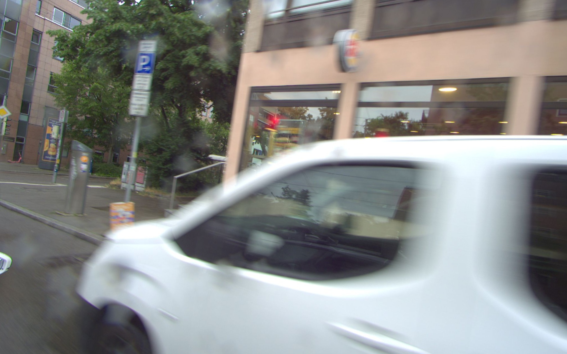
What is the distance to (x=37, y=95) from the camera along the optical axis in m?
28.3

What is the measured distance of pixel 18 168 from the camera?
2249cm

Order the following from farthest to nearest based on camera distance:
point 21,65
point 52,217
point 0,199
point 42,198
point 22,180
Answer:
point 21,65, point 22,180, point 42,198, point 0,199, point 52,217

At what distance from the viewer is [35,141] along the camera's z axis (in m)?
28.6

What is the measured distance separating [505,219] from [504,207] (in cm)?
10

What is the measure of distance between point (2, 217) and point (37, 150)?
28894mm

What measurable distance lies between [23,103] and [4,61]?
4204mm

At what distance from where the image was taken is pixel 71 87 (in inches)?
929

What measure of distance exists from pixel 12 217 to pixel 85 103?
806 inches

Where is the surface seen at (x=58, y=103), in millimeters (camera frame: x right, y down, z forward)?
(-20110, -6956, 25851)

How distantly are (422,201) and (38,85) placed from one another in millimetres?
37641

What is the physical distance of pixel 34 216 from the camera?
22.1 ft

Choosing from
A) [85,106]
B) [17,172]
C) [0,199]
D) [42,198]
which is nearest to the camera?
[0,199]

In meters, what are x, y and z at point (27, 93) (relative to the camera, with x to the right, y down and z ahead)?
(-24.57, -8.43, 27.84)

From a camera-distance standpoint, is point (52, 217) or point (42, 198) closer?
point (52, 217)

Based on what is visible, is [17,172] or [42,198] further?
[17,172]

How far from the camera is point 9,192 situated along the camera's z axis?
10079 mm

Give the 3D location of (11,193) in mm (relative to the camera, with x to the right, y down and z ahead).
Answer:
(-9158, 281, 9773)

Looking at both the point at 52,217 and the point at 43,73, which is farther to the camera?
the point at 43,73

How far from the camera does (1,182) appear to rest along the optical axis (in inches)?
487

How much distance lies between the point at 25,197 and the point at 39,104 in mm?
26200

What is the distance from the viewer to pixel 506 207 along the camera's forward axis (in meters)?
1.02

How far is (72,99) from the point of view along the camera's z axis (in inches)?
939
